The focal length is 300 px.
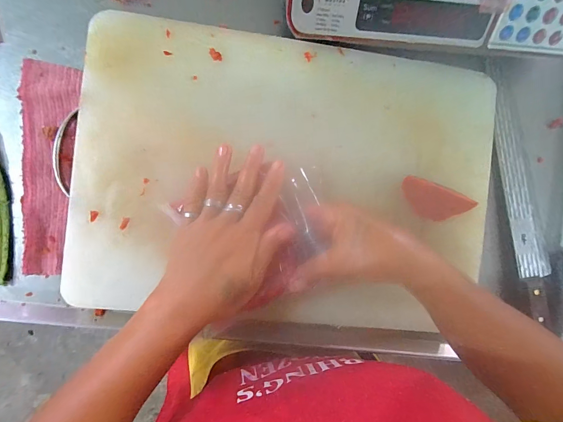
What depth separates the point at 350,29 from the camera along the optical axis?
0.306 meters

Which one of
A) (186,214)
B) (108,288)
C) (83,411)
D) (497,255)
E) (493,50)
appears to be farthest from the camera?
(497,255)

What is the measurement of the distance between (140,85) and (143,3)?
0.336 feet

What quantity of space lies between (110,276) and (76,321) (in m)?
0.067

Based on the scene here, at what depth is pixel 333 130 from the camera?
32.5 cm

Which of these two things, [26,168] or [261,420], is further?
[26,168]

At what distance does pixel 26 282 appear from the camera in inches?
12.25

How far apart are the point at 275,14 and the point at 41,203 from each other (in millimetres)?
320

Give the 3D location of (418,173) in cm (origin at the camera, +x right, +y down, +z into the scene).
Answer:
(14.9, -4.0, 33.3)

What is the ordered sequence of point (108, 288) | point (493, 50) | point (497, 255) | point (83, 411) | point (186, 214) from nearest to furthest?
point (83, 411)
point (186, 214)
point (108, 288)
point (493, 50)
point (497, 255)

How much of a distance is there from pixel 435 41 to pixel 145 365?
0.399 metres

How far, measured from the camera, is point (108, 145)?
297 mm

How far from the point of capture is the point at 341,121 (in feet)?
1.077

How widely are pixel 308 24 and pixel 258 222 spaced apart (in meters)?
0.202

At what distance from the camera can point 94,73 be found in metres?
0.297

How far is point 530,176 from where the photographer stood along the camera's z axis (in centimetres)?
36.6

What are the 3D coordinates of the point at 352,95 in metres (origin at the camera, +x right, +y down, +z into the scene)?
(0.076, -0.124, 0.330)

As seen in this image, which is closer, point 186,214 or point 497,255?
point 186,214

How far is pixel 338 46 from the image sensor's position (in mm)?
325

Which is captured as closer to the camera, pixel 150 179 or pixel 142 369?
pixel 142 369

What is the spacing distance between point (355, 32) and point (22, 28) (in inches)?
13.50

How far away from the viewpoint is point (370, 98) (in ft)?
1.096

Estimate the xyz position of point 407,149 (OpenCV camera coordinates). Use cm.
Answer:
(13.8, -6.7, 33.7)
